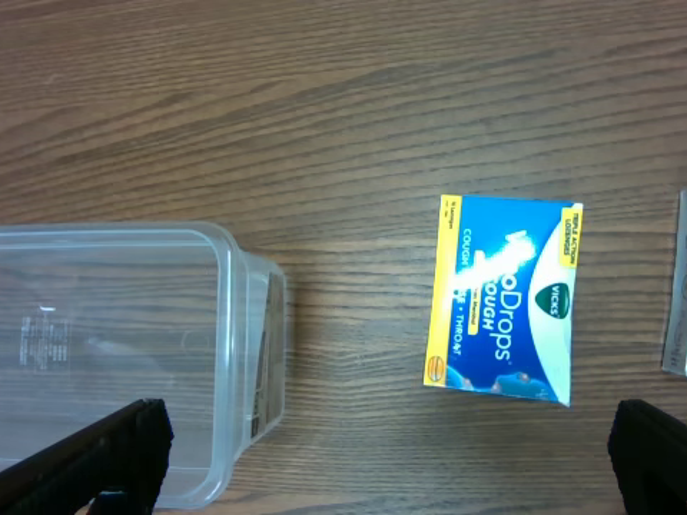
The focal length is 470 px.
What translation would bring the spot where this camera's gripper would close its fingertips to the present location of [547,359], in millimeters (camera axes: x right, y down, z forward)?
(104, 22, 152)

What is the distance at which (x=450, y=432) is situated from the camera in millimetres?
285

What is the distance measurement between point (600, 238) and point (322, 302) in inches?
7.16

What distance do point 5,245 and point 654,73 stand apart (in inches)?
16.73

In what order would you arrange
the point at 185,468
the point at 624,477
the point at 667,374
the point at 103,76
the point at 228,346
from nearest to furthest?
the point at 624,477
the point at 228,346
the point at 667,374
the point at 185,468
the point at 103,76

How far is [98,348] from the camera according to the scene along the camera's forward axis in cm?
35.4

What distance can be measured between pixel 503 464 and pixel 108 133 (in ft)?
1.21

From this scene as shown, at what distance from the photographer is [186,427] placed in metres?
0.33

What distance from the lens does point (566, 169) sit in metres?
0.28

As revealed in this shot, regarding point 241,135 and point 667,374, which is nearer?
point 667,374

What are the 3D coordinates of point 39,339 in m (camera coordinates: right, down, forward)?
(-0.227, 0.062, 0.368)

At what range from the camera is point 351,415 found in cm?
30.2

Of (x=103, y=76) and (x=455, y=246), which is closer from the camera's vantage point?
(x=455, y=246)

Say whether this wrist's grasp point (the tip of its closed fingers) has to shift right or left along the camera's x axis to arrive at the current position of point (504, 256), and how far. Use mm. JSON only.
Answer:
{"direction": "right", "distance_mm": 84}

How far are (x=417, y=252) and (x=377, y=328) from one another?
0.184 ft

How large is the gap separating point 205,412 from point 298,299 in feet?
0.33

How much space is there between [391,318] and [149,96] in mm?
251

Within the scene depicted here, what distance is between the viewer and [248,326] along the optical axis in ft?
0.74

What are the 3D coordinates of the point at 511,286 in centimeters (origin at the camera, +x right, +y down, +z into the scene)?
(9.5, 1.7, 25.5)

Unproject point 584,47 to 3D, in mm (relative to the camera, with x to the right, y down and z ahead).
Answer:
(157, -137, 287)

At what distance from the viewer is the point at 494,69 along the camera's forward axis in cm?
30.1

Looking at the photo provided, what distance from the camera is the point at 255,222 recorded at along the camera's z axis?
33.3 cm

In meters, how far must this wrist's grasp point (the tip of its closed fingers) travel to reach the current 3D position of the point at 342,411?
0.22

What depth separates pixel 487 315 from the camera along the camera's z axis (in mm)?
257

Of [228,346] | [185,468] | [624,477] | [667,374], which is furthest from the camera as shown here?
[185,468]

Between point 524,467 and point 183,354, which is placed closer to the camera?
point 524,467

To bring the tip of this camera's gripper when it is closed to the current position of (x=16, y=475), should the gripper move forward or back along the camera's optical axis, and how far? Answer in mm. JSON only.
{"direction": "back", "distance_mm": 27}
